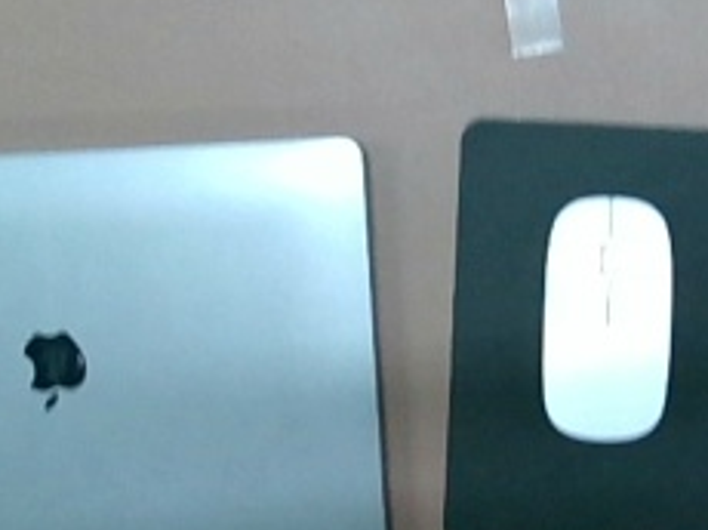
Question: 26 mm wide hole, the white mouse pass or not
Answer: nope

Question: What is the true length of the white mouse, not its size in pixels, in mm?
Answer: 116 mm

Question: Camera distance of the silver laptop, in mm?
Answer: 574 mm

